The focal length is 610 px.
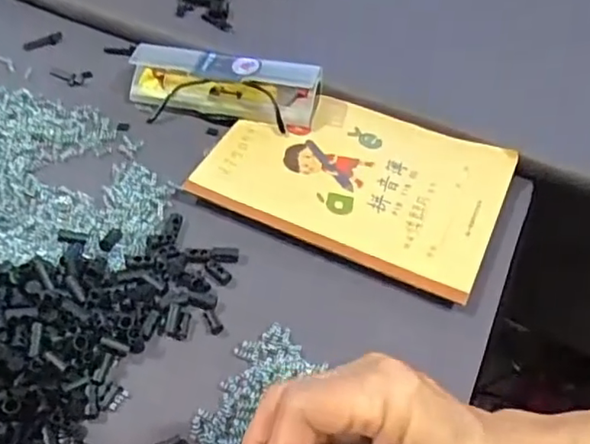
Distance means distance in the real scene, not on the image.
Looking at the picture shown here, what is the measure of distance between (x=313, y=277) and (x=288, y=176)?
0.270 feet

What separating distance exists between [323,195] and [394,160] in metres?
0.066

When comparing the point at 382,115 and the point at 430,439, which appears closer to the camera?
the point at 430,439

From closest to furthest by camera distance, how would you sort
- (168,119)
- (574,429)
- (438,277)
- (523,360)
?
1. (574,429)
2. (438,277)
3. (168,119)
4. (523,360)

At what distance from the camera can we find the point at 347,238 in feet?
1.371

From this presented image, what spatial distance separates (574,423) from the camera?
0.268 meters

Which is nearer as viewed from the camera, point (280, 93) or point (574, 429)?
point (574, 429)

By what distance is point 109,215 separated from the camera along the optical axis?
0.423 m

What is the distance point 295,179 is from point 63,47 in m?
0.264

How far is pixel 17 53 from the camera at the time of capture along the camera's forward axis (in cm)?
54.2

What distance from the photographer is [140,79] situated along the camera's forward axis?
51.0 cm

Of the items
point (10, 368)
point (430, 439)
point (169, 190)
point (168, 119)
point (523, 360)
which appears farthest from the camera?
point (523, 360)

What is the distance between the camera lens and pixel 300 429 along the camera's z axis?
9.18 inches

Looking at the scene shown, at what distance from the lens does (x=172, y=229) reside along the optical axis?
42.0 cm

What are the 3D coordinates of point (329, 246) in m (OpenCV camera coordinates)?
(0.023, 0.017, 0.414)

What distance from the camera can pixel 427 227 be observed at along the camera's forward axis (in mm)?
428

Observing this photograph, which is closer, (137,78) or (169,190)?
(169,190)

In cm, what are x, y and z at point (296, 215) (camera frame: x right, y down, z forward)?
(0.1, -0.5, 42.7)

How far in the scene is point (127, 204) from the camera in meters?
0.429

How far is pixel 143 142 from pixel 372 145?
0.179 metres

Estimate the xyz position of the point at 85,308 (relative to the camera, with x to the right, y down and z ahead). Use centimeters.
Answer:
(-12.6, 5.2, 35.5)

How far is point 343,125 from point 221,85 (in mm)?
104

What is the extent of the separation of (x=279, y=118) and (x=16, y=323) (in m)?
0.250
